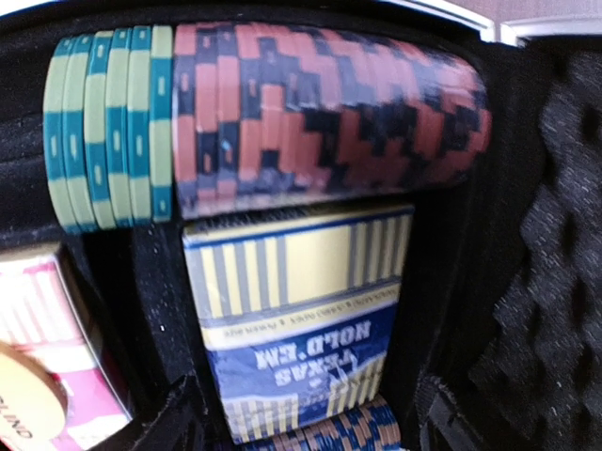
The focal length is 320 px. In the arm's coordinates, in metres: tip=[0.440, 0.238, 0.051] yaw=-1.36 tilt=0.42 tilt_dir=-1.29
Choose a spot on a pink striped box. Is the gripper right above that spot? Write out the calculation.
Pink striped box: pixel (47, 323)
Where the gripper would land: (301, 377)
Offset right in the image ≈ -0.069 m
Offset up in the image ≈ 0.040 m
Image right, in the arm's axes = (cos(yaw), sin(yaw)) = (cos(-1.36), sin(-1.36)) = (0.209, -0.978)
Image up, in the arm's axes = (-sin(yaw), cos(yaw)) = (0.978, 0.209)
Move = offset right · image right + offset up · image up = -0.069 · (0.209, -0.978) + 0.040 · (0.978, 0.209) = (0.025, 0.076) m
Goal = tip + move = (0.440, 0.238) + (0.025, 0.076) = (0.465, 0.314) m
Distance to move = √(0.025² + 0.076²) = 0.080 m
Lined up (within 0.02 m)? 0.080 ≥ 0.02, so no
